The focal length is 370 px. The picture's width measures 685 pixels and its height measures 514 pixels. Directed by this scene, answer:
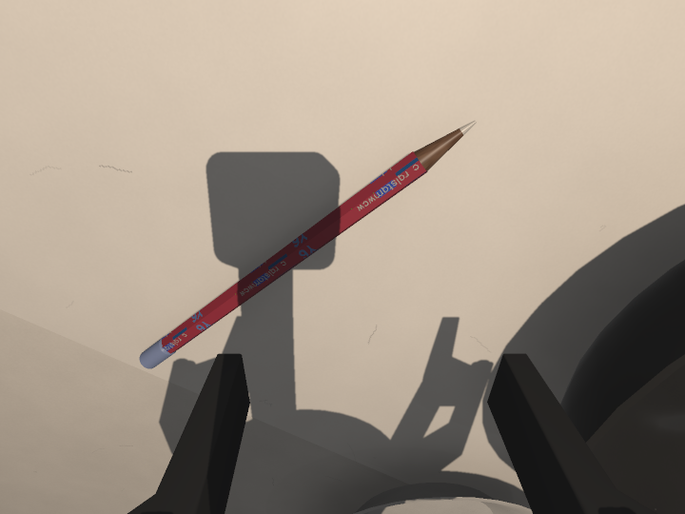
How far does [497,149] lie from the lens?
0.107 metres

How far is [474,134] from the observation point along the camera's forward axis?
0.104 meters

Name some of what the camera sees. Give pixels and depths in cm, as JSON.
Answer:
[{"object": "pencil", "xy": [305, 245], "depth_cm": 11.6}]

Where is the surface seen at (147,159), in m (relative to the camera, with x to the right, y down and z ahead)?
(-0.056, -0.028, 0.108)

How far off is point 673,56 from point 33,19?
0.157 metres

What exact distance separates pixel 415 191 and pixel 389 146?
0.016 meters

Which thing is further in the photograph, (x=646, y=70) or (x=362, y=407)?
(x=362, y=407)

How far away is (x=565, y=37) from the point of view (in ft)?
0.301

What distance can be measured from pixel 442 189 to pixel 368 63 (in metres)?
0.042

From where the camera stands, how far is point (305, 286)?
0.134 m

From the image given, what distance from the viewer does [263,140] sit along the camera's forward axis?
0.105 m

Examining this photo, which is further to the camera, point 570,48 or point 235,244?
point 235,244

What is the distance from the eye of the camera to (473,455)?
19.3 cm

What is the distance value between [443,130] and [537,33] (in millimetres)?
30

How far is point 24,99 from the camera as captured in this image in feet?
0.326

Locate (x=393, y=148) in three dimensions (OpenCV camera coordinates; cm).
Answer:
(1.5, -3.1, 10.7)

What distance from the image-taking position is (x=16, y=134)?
0.104 m

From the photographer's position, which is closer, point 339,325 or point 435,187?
point 435,187
